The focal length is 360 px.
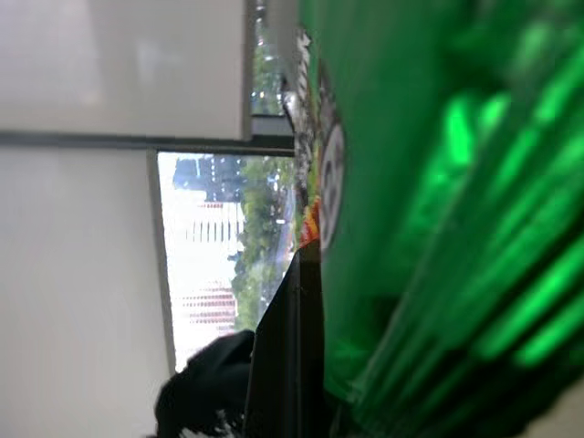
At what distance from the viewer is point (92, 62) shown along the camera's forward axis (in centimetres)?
82.9

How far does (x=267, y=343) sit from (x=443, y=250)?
0.052m

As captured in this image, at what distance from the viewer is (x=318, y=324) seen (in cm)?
7.1

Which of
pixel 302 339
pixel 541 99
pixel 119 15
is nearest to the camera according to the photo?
pixel 302 339

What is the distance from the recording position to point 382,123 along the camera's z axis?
99mm

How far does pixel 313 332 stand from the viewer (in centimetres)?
7.0

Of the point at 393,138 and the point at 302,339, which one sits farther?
the point at 393,138

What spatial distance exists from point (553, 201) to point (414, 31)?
59mm

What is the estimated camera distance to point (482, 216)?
3.87 inches

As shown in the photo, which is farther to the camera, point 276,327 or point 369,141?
point 369,141

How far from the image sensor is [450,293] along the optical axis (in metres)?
0.090

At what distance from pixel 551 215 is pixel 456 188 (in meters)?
0.026

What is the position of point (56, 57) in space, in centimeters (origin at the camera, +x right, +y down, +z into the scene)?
(-54.3, -37.9, 81.8)

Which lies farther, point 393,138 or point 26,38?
point 26,38

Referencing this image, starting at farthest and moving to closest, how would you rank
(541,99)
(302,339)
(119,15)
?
(119,15)
(541,99)
(302,339)

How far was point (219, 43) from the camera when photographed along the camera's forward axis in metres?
0.830

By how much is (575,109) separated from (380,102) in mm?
46

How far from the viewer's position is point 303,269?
0.082 meters

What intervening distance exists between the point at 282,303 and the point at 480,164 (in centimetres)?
6.4

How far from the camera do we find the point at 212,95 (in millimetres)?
897

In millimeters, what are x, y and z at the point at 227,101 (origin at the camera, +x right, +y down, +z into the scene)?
(-163, -305, 911)

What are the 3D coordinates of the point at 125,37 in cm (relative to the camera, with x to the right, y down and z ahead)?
(-37.8, -41.9, 80.8)
